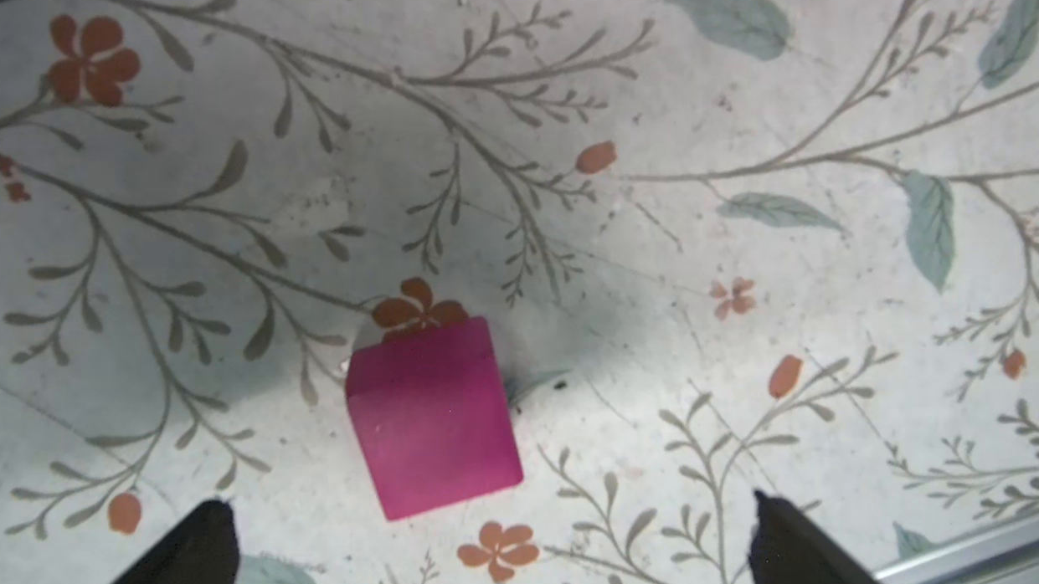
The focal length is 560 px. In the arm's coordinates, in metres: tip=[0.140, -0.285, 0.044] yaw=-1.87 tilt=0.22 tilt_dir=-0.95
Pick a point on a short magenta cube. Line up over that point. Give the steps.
Short magenta cube: pixel (425, 398)
Going straight down, the gripper lands at: (478, 459)
Error right in the image: about -0.009 m
Error up in the image: about 0.014 m
Image right, in the arm's axes = (cos(yaw), sin(yaw)) = (cos(-1.87), sin(-1.87)) = (-0.295, -0.956)
Image up, in the arm's axes = (-sin(yaw), cos(yaw)) = (0.956, -0.295)
Move = error right * image right + error up * image up = -0.009 * (-0.295, -0.956) + 0.014 * (0.956, -0.295) = (0.016, 0.004) m
New position = tip + move = (0.140, -0.285) + (0.016, 0.004) = (0.156, -0.281) m
Length of the move = sqrt(0.016^2 + 0.004^2) = 0.016 m
Lined up to begin with (within 0.02 m)? 0.016 < 0.02, so yes
